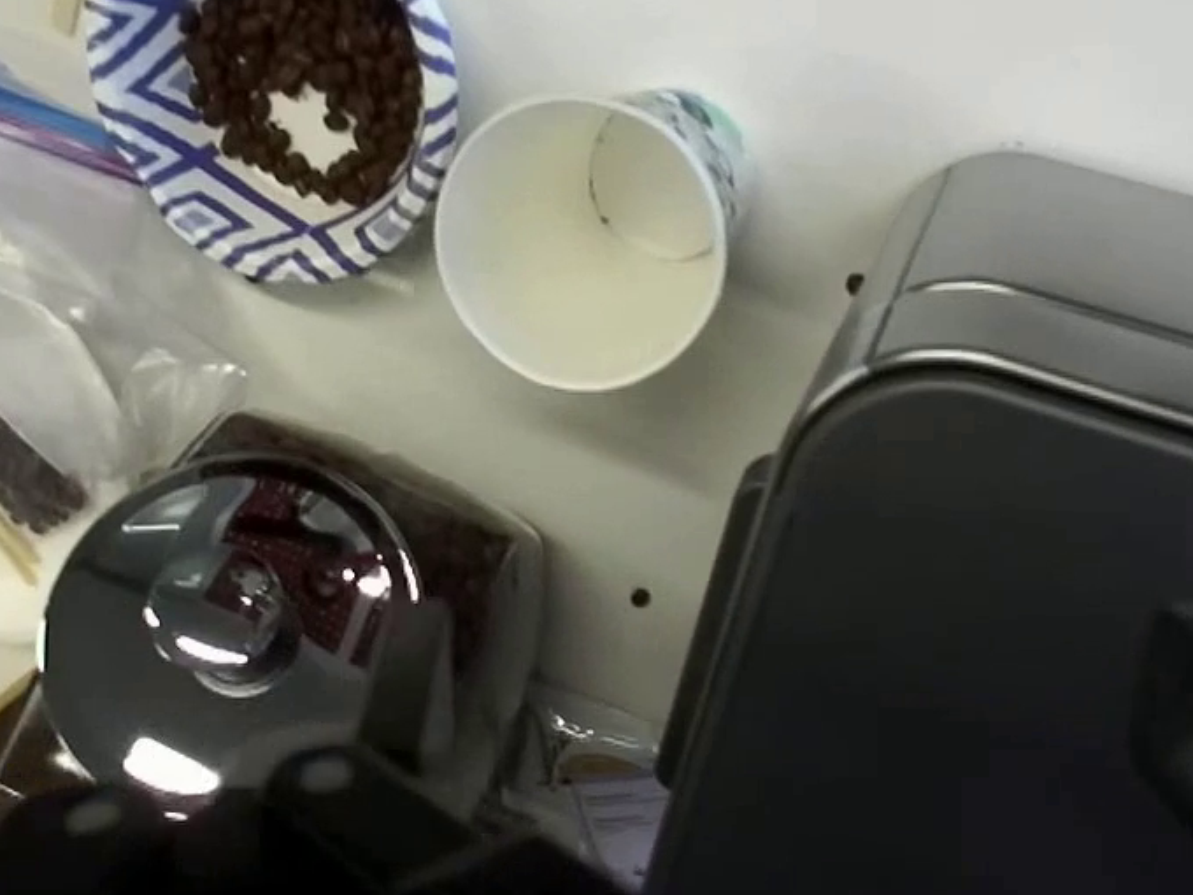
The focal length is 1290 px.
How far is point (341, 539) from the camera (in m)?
0.438
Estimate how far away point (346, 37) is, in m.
0.481
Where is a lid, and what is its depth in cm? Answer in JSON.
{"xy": [232, 583], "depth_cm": 42.9}
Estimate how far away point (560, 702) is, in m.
0.594
